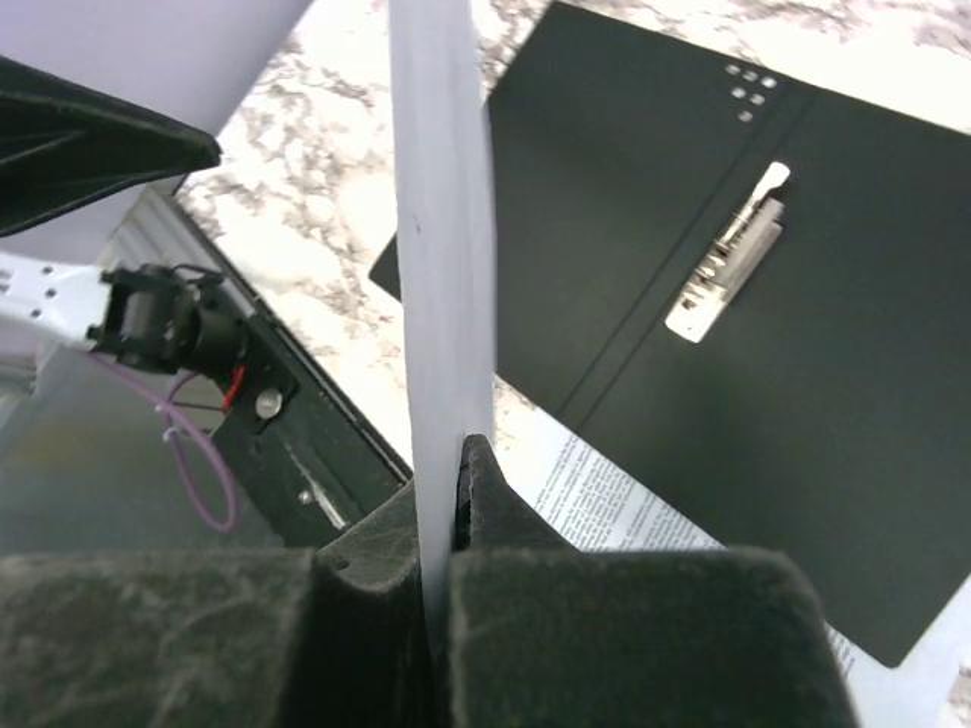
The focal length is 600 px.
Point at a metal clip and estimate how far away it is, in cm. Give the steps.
Location: (739, 249)
Opposite edges: (678, 333), (774, 200)
Size in pixels = sqrt((774 - 678)^2 + (333 - 200)^2) = 164 px
Actual size: about 10.9 cm
Distance from the camera = focal length * actual size / size in pixels = 600 * 10.9 / 164 = 39.9 cm
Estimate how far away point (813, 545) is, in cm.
36.7
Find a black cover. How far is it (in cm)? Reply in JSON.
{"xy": [807, 433], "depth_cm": 38.1}
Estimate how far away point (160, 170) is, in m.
0.191
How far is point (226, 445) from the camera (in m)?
0.592
